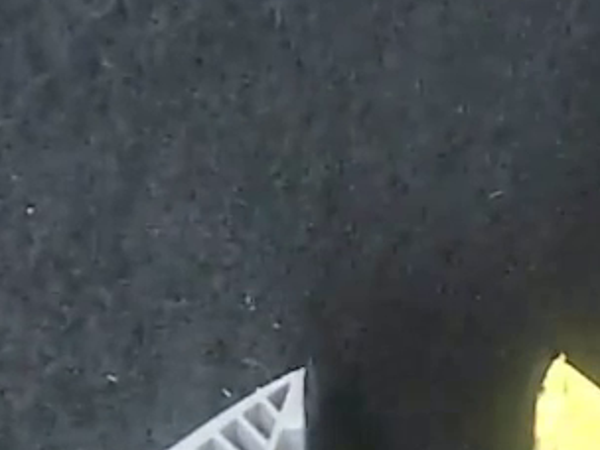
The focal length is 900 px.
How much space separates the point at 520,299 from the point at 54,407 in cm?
6.8

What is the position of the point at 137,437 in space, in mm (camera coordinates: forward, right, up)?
(131, -23, -30)

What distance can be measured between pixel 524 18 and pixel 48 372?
0.273 ft

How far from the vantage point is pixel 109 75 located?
0.13 metres

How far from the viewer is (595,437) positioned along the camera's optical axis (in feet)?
0.33

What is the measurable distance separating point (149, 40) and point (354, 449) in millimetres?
64

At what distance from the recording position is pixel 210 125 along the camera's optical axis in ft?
0.42

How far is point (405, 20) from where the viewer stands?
0.412ft

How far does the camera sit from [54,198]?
129 mm

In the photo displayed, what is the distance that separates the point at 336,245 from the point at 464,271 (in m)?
0.02

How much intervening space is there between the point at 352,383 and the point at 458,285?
2.1 cm

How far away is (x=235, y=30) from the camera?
0.13 metres

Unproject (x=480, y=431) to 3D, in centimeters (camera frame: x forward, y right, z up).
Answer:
(12.8, 2.6, -3.0)

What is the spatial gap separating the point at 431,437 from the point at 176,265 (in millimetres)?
44

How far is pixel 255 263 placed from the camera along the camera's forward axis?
0.421 feet

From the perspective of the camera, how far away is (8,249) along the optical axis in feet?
0.42

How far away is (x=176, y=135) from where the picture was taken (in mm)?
128

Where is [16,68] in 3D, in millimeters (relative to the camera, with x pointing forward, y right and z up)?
(128, -38, 21)
